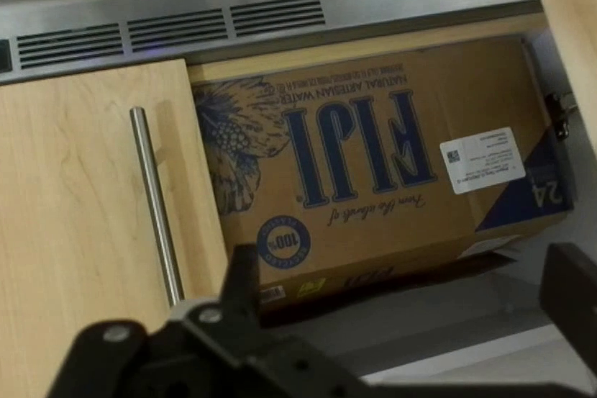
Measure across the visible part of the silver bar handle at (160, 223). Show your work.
Actual size ≈ 15.2 cm
Endpoints: (136, 106), (177, 303)
Apparent size = √((177 - 136)² + (303 - 106)²) = 201 px
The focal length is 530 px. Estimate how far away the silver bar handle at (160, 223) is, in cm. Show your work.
Distance = focal length × actual size / apparent size = 530 × 15.2 / 201 = 40.1 cm
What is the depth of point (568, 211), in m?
0.502
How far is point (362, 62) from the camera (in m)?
0.496
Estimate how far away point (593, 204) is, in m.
0.504
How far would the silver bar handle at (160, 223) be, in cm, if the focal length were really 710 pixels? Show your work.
Distance = focal length × actual size / apparent size = 710 × 15.2 / 201 = 53.7 cm
